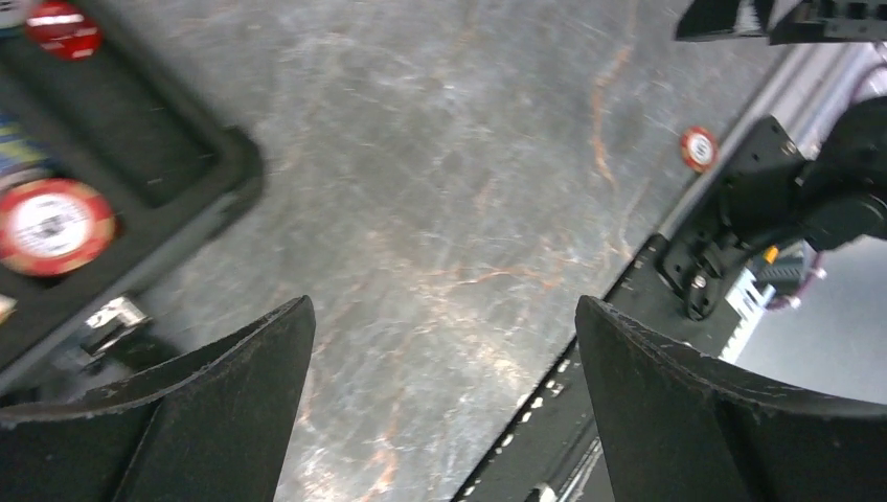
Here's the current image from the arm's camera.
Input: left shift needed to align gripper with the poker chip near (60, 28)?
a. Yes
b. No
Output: a.
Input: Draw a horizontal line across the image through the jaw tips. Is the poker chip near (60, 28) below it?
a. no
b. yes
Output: a.
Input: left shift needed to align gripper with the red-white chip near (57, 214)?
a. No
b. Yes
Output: b.
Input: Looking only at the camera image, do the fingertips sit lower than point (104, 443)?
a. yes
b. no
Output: b.
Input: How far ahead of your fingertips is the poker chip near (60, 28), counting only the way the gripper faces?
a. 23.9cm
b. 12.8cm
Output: b.
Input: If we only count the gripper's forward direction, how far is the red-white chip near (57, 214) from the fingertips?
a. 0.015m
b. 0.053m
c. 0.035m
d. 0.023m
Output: b.
